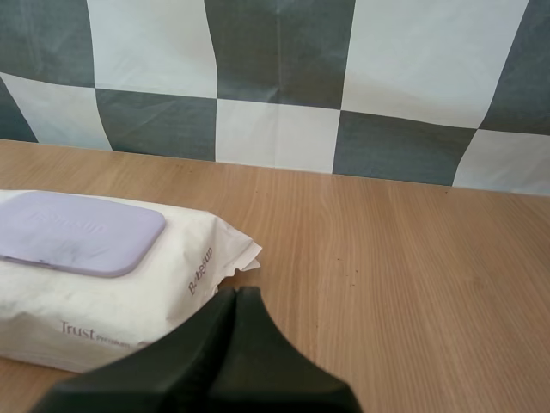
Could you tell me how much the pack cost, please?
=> I can't tell from the photo.
What is the distance between the point at <4, 308> and the point at <353, 98>, measured point to point? Measure in cm. Roughly is fine. Reply in plain English.
=> I'd say 37 centimetres.
What's the spatial distance between the point at <447, 375> and the pack @ <171, 283>? Measure in cm. Roughly is fine. Reply in plain English.
=> Roughly 19 centimetres.
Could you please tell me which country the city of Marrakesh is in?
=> Morocco.
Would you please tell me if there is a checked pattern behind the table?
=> Yes, there is.
Which one is closer up, the pack @ <171, 283> or the point at <424, 174>? Reply in plain English.
=> The pack @ <171, 283> is the nearer one.
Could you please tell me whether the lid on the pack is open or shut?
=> The lid on the pack is shut.
